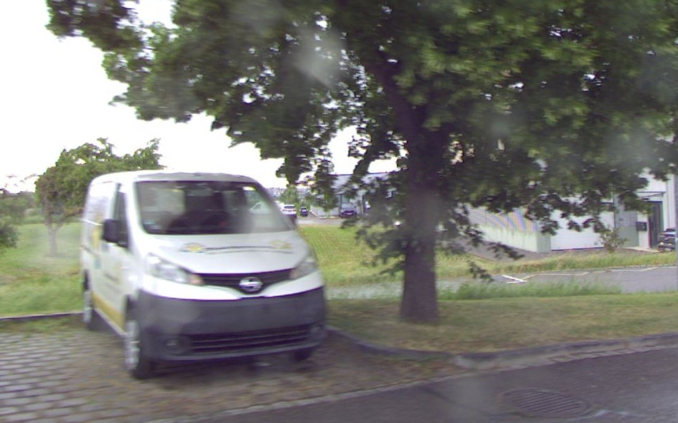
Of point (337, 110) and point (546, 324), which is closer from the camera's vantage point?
point (546, 324)

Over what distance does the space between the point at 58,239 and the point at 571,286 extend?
40.3 metres

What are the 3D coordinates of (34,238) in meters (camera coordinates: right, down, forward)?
(-20.10, 1.73, 44.97)

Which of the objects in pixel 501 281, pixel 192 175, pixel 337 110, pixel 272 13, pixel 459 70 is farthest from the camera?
pixel 501 281

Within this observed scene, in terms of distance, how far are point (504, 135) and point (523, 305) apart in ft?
14.5

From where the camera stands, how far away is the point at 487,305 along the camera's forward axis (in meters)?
9.27

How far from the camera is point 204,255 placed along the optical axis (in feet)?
18.5

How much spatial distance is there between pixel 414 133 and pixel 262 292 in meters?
3.01

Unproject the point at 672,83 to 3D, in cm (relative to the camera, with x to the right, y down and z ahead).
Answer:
(390, -145, 803)

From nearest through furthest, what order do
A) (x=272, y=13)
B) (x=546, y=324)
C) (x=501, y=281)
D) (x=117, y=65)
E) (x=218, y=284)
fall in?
(x=272, y=13), (x=218, y=284), (x=546, y=324), (x=117, y=65), (x=501, y=281)

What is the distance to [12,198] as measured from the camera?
30868mm

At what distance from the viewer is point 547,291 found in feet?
38.9

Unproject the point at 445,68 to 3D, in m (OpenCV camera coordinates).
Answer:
(0.81, -1.05, 5.21)

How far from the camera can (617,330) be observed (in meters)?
7.29

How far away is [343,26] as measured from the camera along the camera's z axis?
5.65 metres

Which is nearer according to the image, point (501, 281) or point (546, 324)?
point (546, 324)

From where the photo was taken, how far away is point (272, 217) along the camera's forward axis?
259 inches

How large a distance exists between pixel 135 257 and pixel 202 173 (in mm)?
1534

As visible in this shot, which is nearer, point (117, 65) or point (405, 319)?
point (405, 319)

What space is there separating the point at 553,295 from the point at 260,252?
6.49 meters

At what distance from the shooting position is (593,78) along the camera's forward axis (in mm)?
7697

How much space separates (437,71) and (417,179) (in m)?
2.72

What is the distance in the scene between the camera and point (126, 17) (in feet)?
22.3
